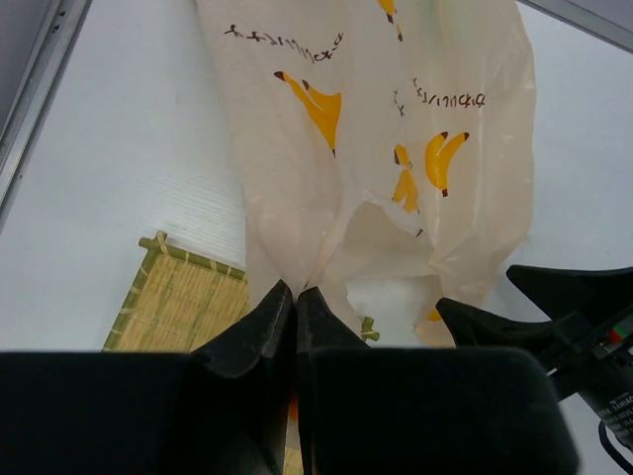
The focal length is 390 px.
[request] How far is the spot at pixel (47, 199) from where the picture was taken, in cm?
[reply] about 33.5 centimetres
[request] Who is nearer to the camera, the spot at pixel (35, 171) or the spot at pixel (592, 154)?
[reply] the spot at pixel (35, 171)
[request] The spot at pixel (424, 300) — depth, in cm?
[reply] about 38.9 centimetres
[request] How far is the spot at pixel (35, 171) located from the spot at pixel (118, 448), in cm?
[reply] about 39.1 centimetres
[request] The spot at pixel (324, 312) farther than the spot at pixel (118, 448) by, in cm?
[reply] about 7.7 centimetres
